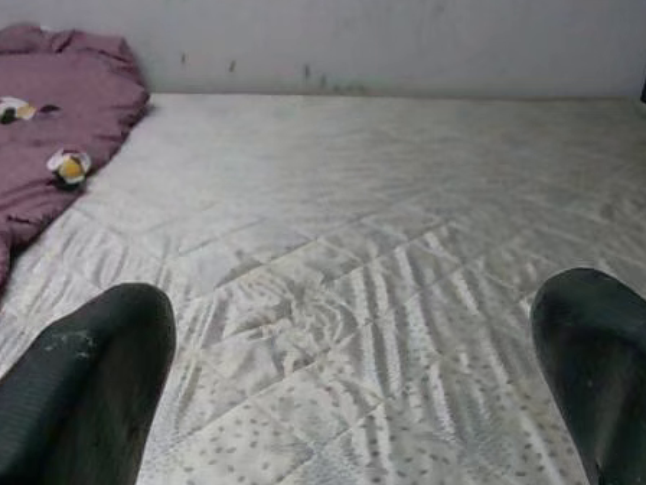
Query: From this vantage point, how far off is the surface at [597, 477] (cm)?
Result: about 8.1 centimeters
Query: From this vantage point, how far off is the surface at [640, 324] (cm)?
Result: about 7.5 centimeters
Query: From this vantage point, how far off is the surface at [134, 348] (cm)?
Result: about 8.4 centimeters
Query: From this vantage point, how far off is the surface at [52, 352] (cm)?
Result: about 7.1 centimeters
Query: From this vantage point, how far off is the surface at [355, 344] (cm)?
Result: about 65.9 centimeters
